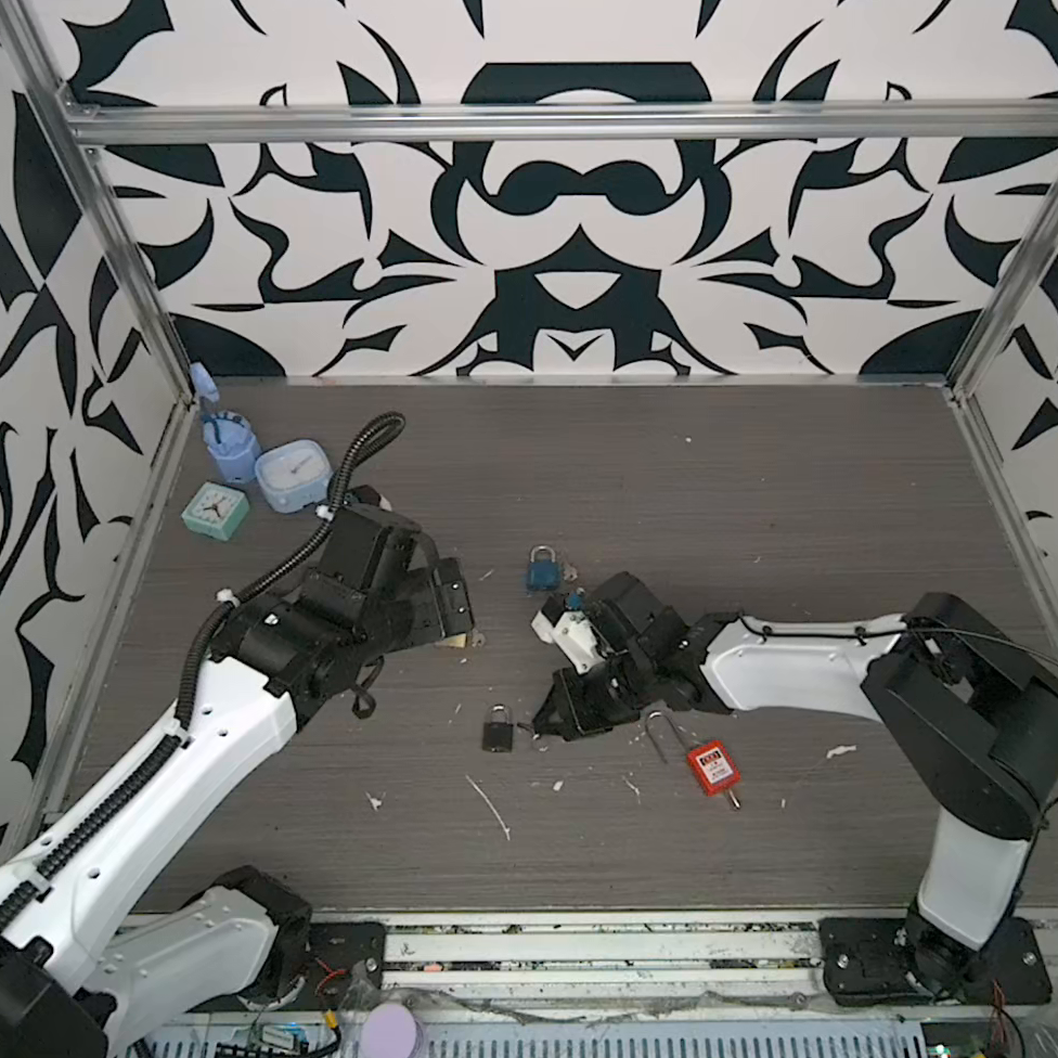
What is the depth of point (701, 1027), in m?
0.728
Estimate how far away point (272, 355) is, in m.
1.253
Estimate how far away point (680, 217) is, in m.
1.081
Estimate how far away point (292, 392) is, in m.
1.285
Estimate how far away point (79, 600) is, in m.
1.012
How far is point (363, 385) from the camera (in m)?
1.263
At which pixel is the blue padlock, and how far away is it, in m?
(542, 576), 1.017 m
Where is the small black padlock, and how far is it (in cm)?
(499, 733), 88.8 cm
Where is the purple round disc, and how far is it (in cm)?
(391, 1037), 64.3 cm
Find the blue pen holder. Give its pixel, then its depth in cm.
(233, 443), 106.1 cm
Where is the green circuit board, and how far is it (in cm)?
(276, 1045), 71.7 cm
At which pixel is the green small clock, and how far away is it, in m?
(215, 510), 1.057 m
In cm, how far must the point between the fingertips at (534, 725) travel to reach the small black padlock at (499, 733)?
4.0
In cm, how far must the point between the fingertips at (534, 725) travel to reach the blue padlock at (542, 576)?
19.4
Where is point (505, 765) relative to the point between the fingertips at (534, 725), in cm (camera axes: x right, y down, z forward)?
-3.1, 4.0, -0.8
